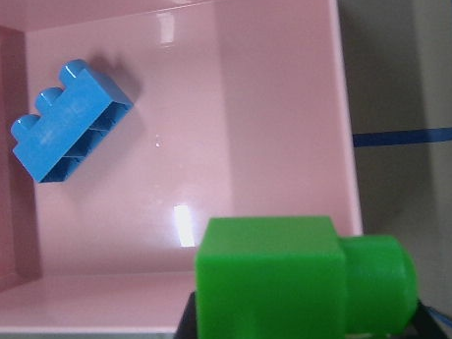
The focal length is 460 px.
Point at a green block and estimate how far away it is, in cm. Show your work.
Location: (280, 301)
Opposite edges: (197, 300), (416, 300)
Apparent size = 416 - 197 = 219 px
Actual size ≈ 6.4 cm
Distance = focal length × actual size / apparent size = 460 × 6.4 / 219 = 13.4 cm
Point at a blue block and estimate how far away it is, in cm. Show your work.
Location: (80, 113)
Opposite edges: (25, 166), (106, 76)
Apparent size = √((106 - 25)² + (166 - 76)²) = 121 px
Actual size ≈ 9.8 cm
Distance = focal length × actual size / apparent size = 460 × 9.8 / 121 = 37.3 cm
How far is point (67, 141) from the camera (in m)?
0.363
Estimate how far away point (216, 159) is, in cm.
37.5
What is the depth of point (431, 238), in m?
0.340
